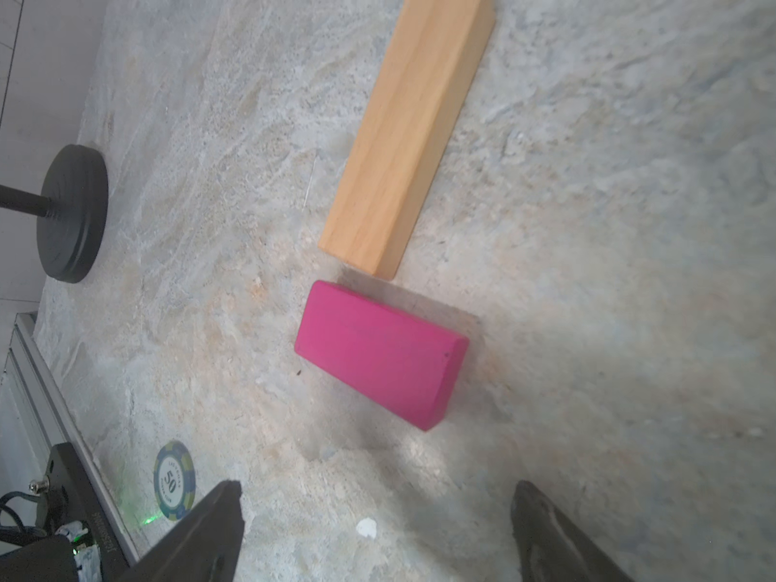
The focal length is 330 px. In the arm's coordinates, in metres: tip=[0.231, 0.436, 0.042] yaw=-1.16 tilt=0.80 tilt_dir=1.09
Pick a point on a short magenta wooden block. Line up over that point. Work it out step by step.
Short magenta wooden block: pixel (380, 353)
Where the gripper would land: (412, 469)
Offset right in the image: about -0.003 m
Offset up in the image: about 0.037 m
Image right, in the arm's axes = (cos(yaw), sin(yaw)) = (cos(-1.16), sin(-1.16)) = (0.399, -0.917)
Image up, in the arm's axes = (-sin(yaw), cos(yaw)) = (0.917, 0.399)
Move = offset right * image right + offset up * image up = -0.003 * (0.399, -0.917) + 0.037 * (0.917, 0.399) = (0.033, 0.018) m
New position = tip + move = (0.231, 0.436) + (0.033, 0.018) = (0.264, 0.454) m
Length of the move = sqrt(0.033^2 + 0.018^2) = 0.038 m
Lined up to begin with (within 0.02 m)? 0.038 >= 0.02, so no
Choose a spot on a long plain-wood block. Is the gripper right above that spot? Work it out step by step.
Long plain-wood block: pixel (408, 136)
Where the gripper would land: (412, 469)
Offset right in the image: about 0.009 m
Offset up in the image: about 0.105 m
Image right, in the arm's axes = (cos(yaw), sin(yaw)) = (cos(-1.16), sin(-1.16)) = (0.399, -0.917)
Image up, in the arm's axes = (-sin(yaw), cos(yaw)) = (0.917, 0.399)
Move = offset right * image right + offset up * image up = 0.009 * (0.399, -0.917) + 0.105 * (0.917, 0.399) = (0.100, 0.034) m
New position = tip + move = (0.231, 0.436) + (0.100, 0.034) = (0.331, 0.470) m
Length of the move = sqrt(0.100^2 + 0.034^2) = 0.106 m
Lined up (within 0.02 m)? 0.106 >= 0.02, so no
